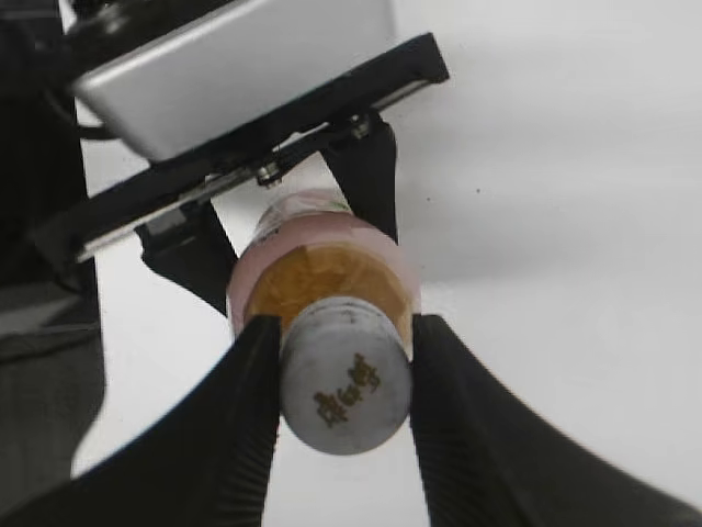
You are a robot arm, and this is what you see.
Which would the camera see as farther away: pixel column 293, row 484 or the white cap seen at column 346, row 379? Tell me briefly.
That would be pixel column 293, row 484.
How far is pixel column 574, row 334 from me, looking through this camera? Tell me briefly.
34.9 centimeters or so.
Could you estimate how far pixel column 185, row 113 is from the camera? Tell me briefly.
Its depth is about 10.6 centimeters.
